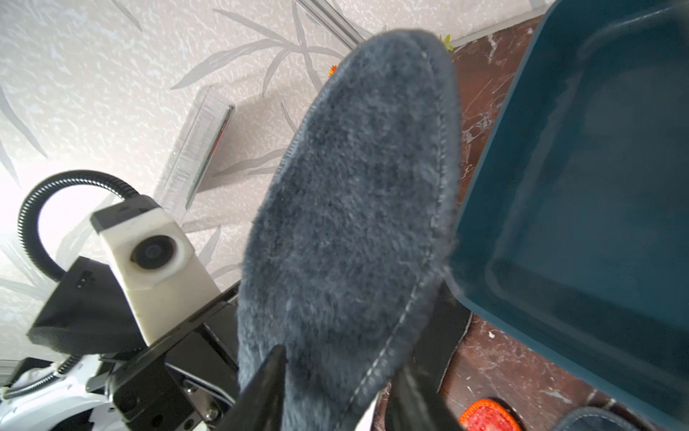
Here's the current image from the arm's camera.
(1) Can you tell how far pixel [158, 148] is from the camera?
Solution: Around 0.564m.
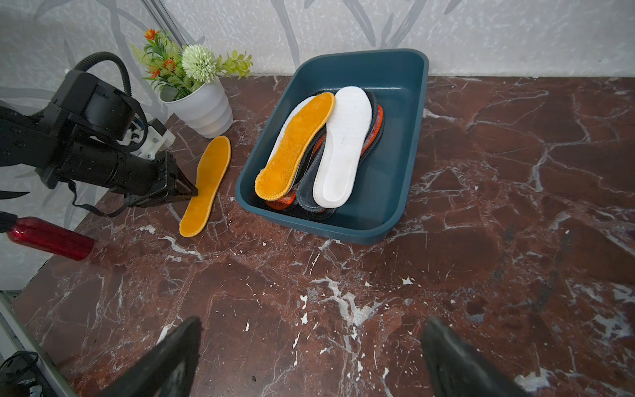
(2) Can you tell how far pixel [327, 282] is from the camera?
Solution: Around 0.313m.
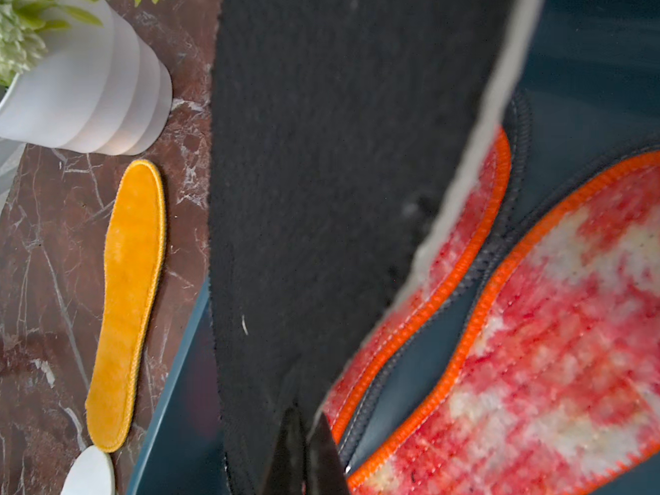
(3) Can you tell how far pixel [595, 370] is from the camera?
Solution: Around 0.144m.
